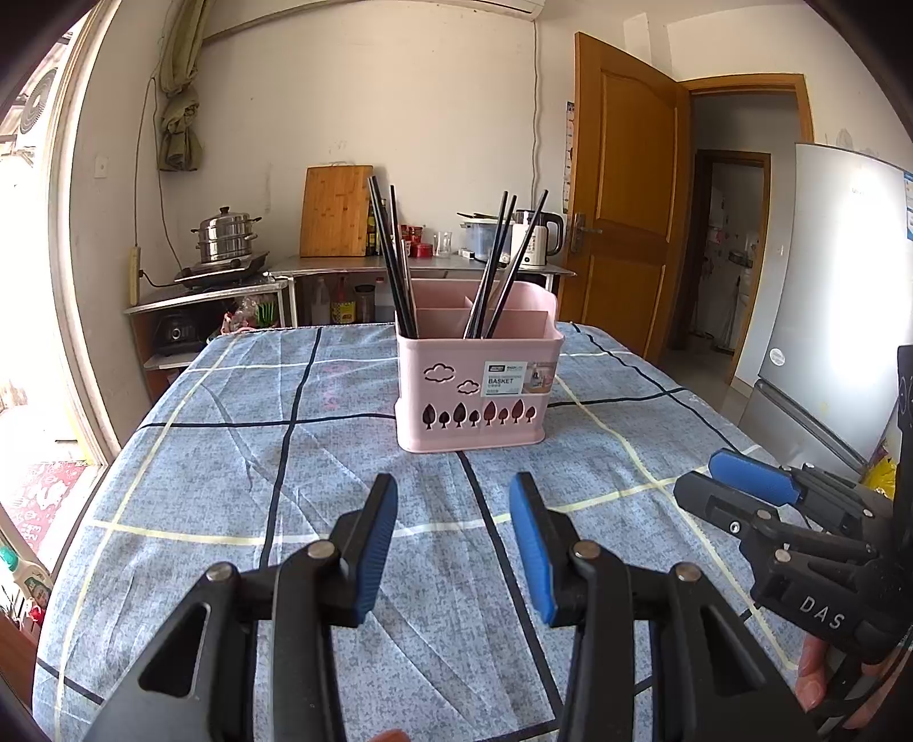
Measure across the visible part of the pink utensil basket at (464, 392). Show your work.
Physical size ≈ 13.9 cm
Edges: (398, 365), (554, 369)
Apparent size = √((554 − 398)² + (369 − 365)²) = 156 px
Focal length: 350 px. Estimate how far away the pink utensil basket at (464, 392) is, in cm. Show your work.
Depth = focal length × physical size ÷ apparent size = 350 × 13.9 ÷ 156 = 31.2 cm
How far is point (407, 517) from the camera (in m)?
0.248
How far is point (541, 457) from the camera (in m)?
0.318
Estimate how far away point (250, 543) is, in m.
0.205
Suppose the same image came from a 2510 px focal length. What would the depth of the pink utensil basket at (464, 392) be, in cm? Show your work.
Depth = focal length × physical size ÷ apparent size = 2510 × 13.9 ÷ 156 = 223.6 cm
